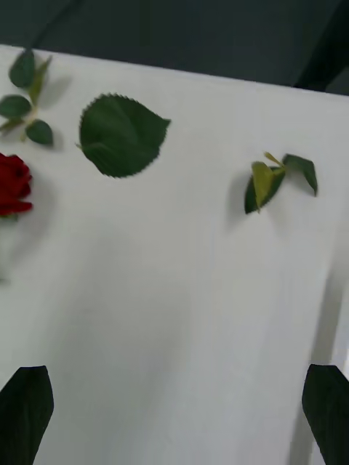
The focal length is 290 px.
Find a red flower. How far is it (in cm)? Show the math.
Position in the image: (11, 185)
Edge pixels: (16, 155), (16, 214)
Size in pixels = 214 - 155 = 59 px
Actual size ~ 6.7 cm
Depth = focal length * actual size / size in pixels = 290 * 6.7 / 59 = 32.9 cm
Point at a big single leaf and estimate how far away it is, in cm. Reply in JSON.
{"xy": [121, 134], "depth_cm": 31.2}
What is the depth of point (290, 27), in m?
1.143
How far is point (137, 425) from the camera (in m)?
0.280
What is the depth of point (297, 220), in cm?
28.9
